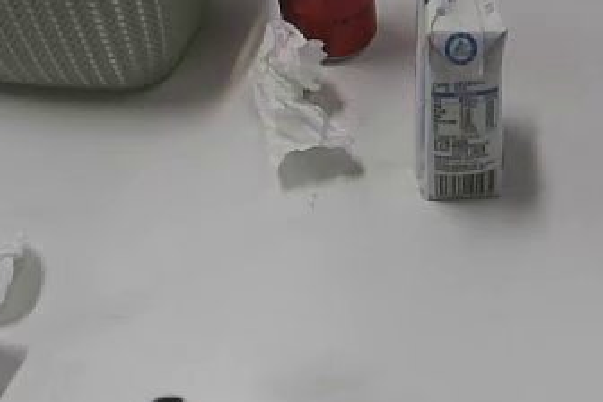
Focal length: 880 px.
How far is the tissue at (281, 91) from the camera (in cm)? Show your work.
Physical span ≈ 3.8 cm
Edge pixels: (255, 100), (322, 80)
Span in the image = √((322 - 255)² + (100 - 80)²) = 70 px
Distance from the camera = focal length · physical span / span in the image = 880 · 3.8 / 70 = 47.8 cm
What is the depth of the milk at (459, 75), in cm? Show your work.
Physical span ≈ 3.8 cm
Edge pixels: (417, 75), (501, 75)
Span in the image = 501 - 417 = 84 px
Distance from the camera = focal length · physical span / span in the image = 880 · 3.8 / 84 = 39.8 cm
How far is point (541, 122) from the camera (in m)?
0.493
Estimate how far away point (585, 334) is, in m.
0.406
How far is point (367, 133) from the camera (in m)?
0.489
